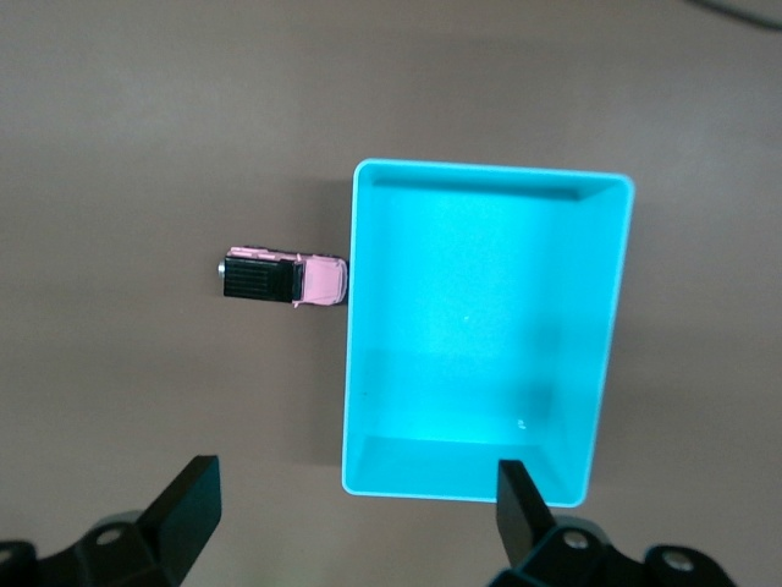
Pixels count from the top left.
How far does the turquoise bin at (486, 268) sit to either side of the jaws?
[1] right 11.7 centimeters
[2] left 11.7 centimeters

[1] right 11.7 centimeters

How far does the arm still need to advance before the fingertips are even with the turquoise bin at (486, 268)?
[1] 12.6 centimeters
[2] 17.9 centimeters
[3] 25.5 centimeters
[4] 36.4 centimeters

[4] 36.4 centimeters

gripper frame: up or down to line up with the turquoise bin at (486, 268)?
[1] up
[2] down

[1] up

